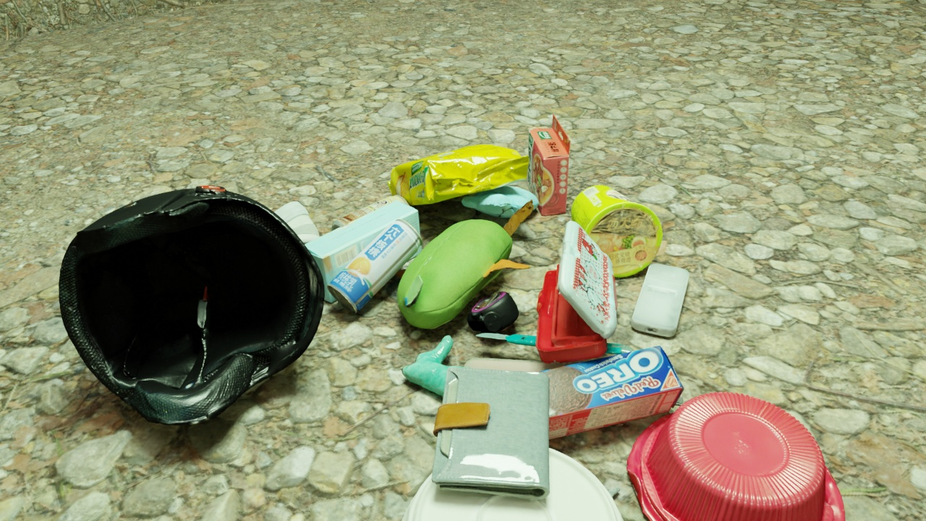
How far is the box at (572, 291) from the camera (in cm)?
75.6
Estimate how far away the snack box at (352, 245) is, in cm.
93.7
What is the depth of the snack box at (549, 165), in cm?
108.0
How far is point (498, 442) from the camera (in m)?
0.592
